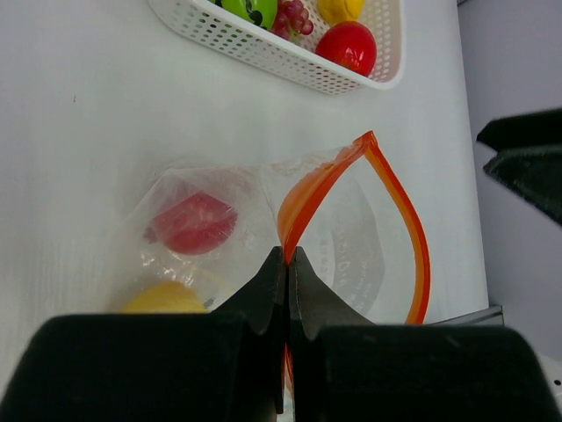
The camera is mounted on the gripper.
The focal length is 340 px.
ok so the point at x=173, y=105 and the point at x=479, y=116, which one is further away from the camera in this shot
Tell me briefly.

The point at x=479, y=116, it's more distant.

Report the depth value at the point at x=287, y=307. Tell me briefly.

Depth: 9.7 cm.

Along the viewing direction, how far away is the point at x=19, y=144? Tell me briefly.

Its depth is about 27.5 cm.

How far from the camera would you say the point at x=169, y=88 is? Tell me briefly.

That's 35.5 cm.

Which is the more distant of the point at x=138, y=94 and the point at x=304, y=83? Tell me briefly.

The point at x=304, y=83 is more distant.

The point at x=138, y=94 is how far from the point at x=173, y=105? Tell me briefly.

Best guess: 3.5 cm.

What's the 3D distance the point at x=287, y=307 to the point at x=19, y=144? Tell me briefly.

Best guess: 29.1 cm.

